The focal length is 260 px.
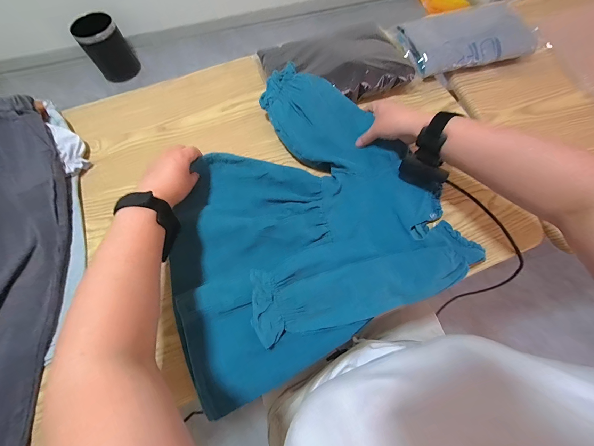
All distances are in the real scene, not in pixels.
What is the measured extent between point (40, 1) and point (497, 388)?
8.830 feet

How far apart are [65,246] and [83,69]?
1982 mm

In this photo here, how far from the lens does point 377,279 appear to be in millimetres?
361

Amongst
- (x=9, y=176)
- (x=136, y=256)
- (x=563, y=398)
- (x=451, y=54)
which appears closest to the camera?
(x=563, y=398)

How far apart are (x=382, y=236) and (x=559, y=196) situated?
0.200 metres

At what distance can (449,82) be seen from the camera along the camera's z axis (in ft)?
1.815

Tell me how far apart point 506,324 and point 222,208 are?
126.2 cm

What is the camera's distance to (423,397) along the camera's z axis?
0.224 metres

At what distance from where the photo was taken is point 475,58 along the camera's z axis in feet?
1.711

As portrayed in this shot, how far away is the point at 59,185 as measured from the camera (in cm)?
43.1

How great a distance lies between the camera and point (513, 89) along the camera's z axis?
1.804ft

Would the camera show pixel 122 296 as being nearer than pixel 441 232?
Yes

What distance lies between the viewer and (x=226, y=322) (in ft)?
1.183

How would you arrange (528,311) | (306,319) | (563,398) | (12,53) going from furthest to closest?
(12,53) > (528,311) > (306,319) > (563,398)

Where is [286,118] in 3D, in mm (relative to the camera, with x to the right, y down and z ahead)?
(-18, -180, 453)

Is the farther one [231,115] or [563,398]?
[231,115]

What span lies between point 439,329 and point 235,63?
72.4 cm

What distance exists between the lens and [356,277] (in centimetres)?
36.0

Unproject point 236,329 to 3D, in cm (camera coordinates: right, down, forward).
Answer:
(-8.3, 14.7, 35.9)

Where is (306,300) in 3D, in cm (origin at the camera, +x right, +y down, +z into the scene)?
(1.2, 10.6, 35.7)

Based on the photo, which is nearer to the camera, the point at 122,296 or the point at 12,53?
the point at 122,296

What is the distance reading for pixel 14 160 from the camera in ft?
1.499

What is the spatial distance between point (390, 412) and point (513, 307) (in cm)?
118.7
